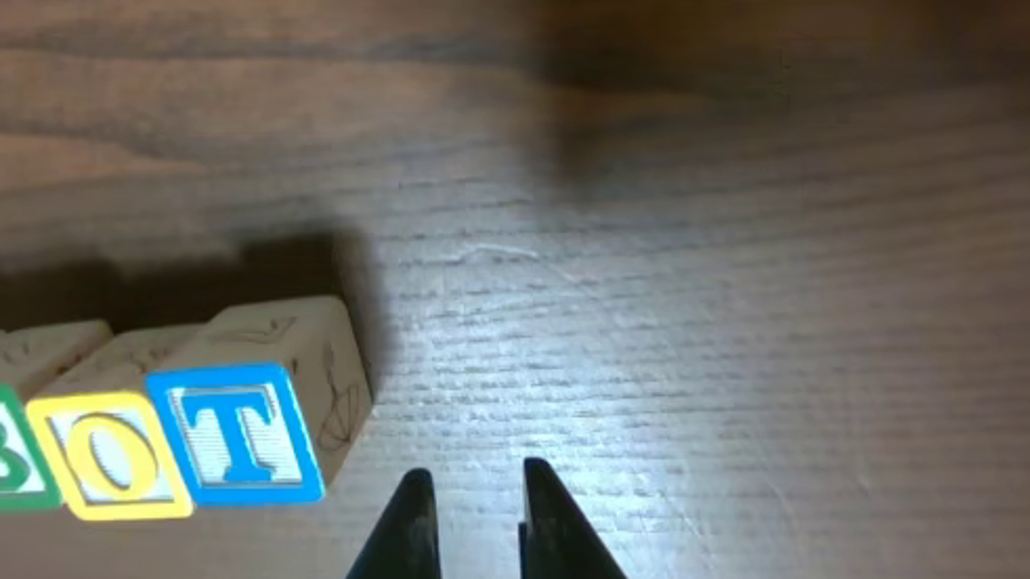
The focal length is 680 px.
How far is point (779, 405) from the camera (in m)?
0.14
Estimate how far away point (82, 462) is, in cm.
13.7
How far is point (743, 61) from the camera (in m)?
0.12
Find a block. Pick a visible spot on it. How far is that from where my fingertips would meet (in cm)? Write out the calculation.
Where the fingertips would meet: pixel (457, 521), depth ≈ 9.5 cm
Block: pixel (259, 391), depth ≈ 12.2 cm
Forward = object depth − fingertip depth = 12.2 − 9.5 = 2.7 cm
Right of the fingertips ≈ -3.6 cm
Down from the fingertips ≈ -1.3 cm
Straight-line distance = √(forward² + right² + down²) = √(2.7² + (-3.6)² + (-1.3)²) = 4.7 cm
